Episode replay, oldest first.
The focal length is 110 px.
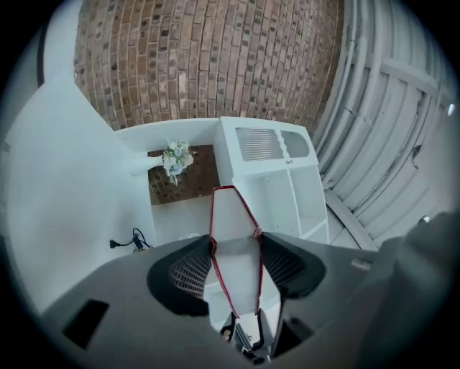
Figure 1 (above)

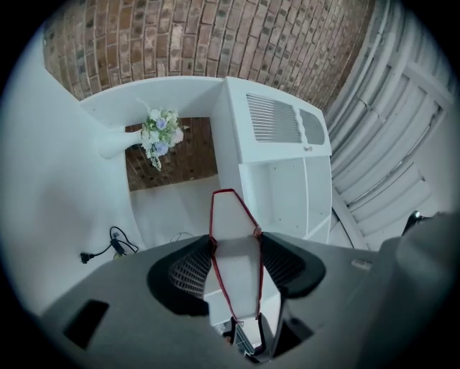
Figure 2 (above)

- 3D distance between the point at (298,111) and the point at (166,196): 1108 mm
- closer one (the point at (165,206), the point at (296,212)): The point at (296,212)
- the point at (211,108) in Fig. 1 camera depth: 633 mm
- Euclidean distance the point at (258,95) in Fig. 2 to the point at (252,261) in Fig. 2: 456 mm
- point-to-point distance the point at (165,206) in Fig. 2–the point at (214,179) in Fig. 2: 527 mm
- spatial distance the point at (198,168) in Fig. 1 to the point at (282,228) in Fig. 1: 799 mm
